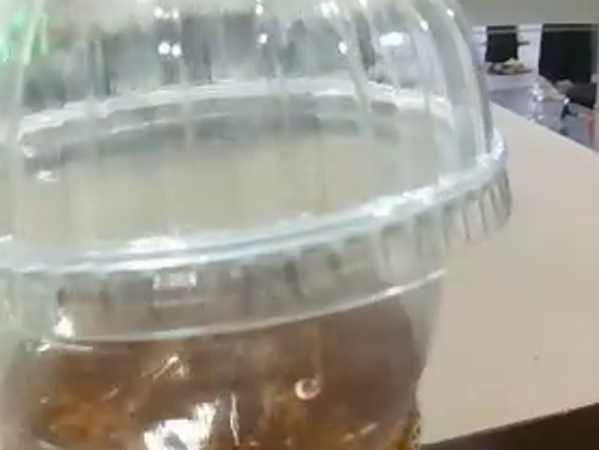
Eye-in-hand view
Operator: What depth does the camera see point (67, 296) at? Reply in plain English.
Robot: Somewhere near 0.075 m.
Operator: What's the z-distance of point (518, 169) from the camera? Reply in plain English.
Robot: Somewhere near 0.570 m.
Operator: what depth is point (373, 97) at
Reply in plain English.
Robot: 0.084 m from the camera.
